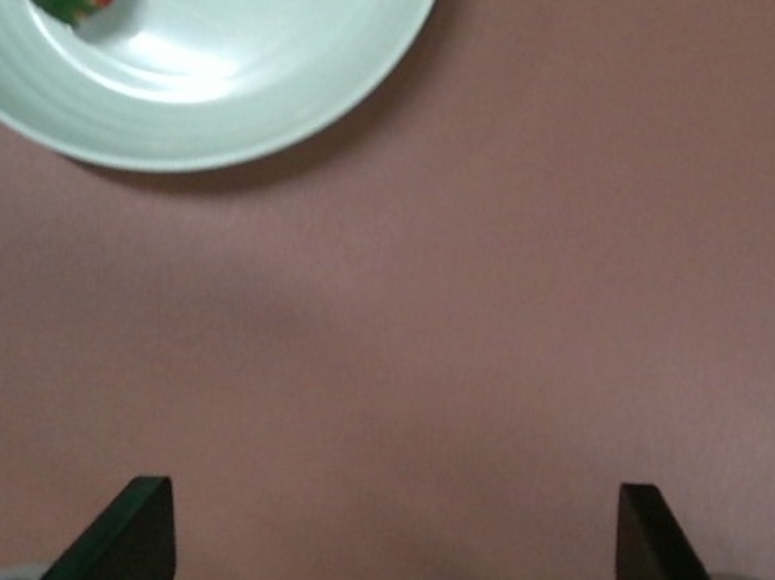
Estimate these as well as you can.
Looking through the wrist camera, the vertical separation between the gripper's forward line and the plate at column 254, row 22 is 13.3cm up.
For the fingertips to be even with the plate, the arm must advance 13.1cm.
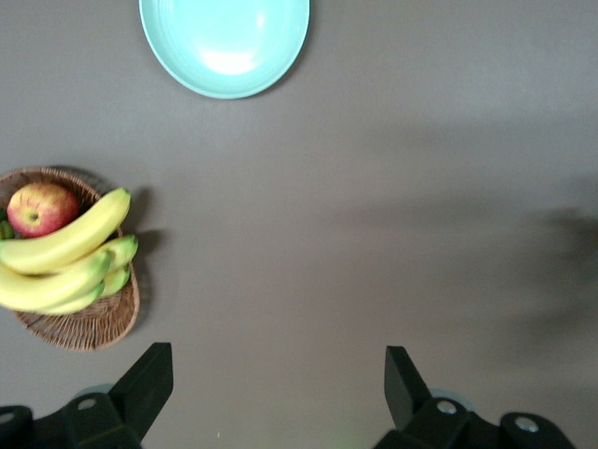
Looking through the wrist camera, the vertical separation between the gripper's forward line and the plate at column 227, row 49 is 25.9cm up.
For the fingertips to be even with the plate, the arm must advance 30.6cm.
